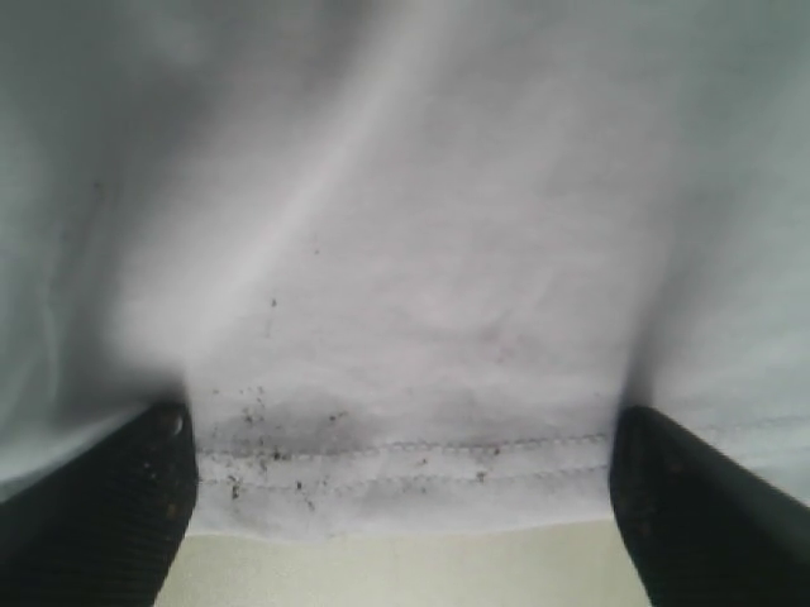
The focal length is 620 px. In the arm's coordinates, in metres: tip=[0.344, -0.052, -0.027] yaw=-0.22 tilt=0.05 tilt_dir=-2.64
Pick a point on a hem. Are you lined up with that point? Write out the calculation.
Hem: at (418, 462)
Spot straight below the gripper: (400, 444)
Offset right in the picture ≈ 0.004 m
Offset up in the picture ≈ 0.001 m
Picture right, in the arm's axes = (cos(yaw), sin(yaw)) = (cos(-0.22), sin(-0.22)) = (0.976, -0.218)
Picture up, in the arm's axes = (-sin(yaw), cos(yaw)) = (0.218, 0.976)
Move = offset right × picture right + offset up × picture up = 0.004 × (0.976, -0.218) + 0.001 × (0.218, 0.976) = (0.004, 0.000) m
New position = tip + move = (0.344, -0.052) + (0.004, 0.000) = (0.348, -0.052) m
Distance to move = √(0.004² + 0.000²) = 0.004 m
Lined up (within 0.02 m)? 0.004 < 0.02, so yes
